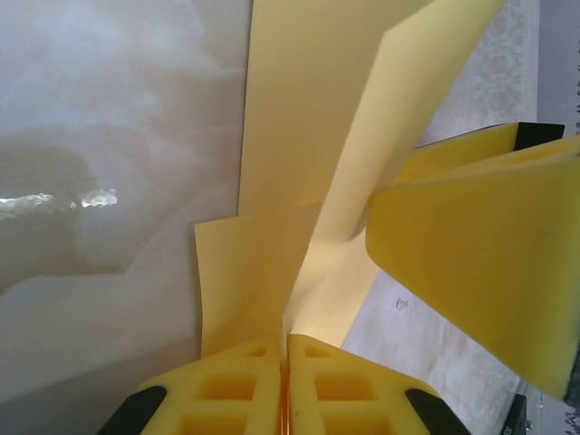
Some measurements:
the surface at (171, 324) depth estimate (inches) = 3
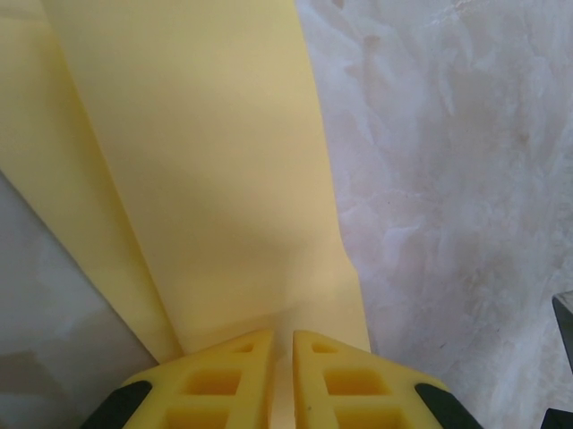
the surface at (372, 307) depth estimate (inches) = 5
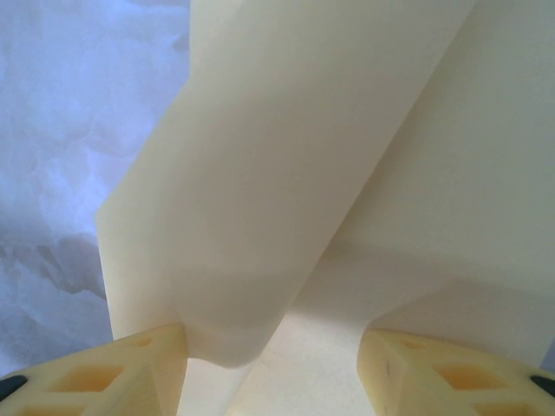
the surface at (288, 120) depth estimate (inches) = 3
